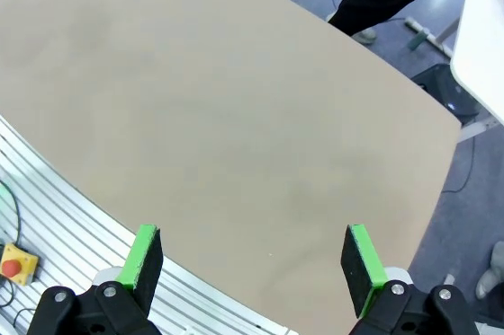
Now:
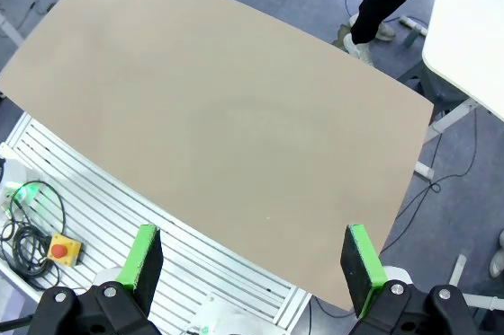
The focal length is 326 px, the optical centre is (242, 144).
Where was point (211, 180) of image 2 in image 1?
[201, 199]
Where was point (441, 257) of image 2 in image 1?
[428, 275]
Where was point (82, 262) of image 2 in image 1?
[39, 279]
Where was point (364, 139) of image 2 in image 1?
[389, 160]
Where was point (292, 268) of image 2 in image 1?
[294, 312]
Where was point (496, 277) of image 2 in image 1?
[481, 299]
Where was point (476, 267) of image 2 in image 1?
[462, 286]
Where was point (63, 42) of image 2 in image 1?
[30, 9]
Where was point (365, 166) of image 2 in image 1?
[388, 193]
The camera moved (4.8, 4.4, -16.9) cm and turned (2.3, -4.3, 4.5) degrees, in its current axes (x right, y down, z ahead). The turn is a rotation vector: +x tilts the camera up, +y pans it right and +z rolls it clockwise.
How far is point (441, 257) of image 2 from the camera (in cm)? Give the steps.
Match in image 1: (428, 275)
Lens distortion: too large to triangulate
Depth ~ 153.3 cm
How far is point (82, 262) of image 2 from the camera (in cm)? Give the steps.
Match in image 1: (39, 279)
Lens distortion: too large to triangulate
Depth ~ 79.6 cm
